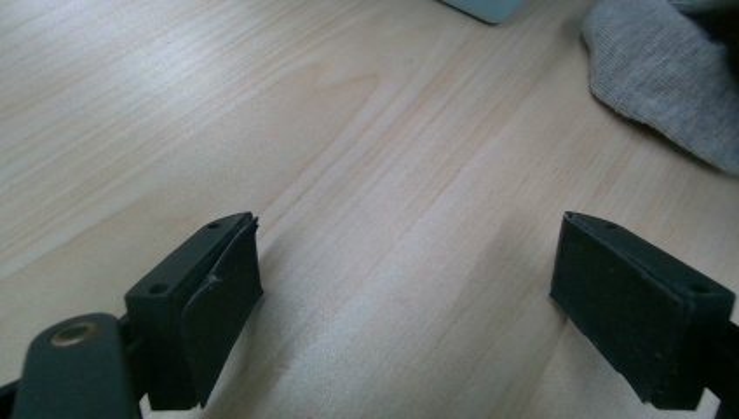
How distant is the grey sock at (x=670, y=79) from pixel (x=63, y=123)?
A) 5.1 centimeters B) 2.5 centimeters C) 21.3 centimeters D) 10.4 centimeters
C
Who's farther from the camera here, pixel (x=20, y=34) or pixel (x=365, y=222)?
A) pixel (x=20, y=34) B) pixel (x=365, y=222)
A
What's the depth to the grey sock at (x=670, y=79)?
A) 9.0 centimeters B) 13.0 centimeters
B
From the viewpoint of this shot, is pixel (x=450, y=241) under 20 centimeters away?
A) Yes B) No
A
